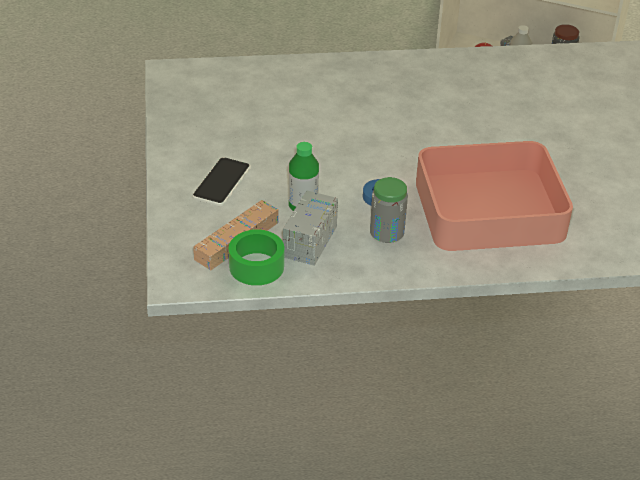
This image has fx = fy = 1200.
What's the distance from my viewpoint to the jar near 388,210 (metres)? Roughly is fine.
Approx. 2.2 m
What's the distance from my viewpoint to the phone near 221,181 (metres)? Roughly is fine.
Approx. 2.4 m
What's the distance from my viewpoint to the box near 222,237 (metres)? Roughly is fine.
Approx. 2.2 m
